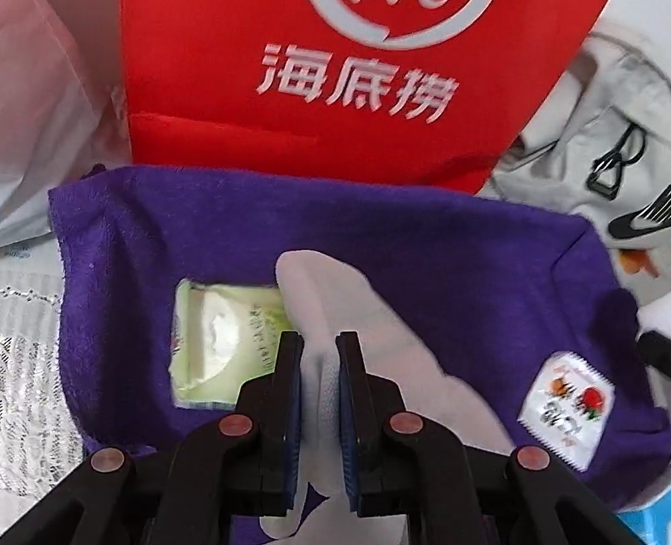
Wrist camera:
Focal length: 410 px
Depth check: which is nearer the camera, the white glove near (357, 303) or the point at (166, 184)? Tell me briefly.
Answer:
The white glove near (357, 303), I think.
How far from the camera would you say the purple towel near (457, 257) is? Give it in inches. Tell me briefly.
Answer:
It's roughly 10.2 inches from the lens.
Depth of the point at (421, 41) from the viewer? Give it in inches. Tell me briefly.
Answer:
6.3 inches from the camera.
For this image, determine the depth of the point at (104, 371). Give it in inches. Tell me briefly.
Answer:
Looks like 5.4 inches.
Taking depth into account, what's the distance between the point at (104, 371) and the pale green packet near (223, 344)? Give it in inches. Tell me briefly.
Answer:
Estimated: 1.9 inches.
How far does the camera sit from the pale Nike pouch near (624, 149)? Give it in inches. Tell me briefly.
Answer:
Close to 9.7 inches.
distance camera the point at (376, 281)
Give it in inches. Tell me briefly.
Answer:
9.1 inches or so.
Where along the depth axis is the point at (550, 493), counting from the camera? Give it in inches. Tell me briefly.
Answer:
It's about 2.3 inches away.
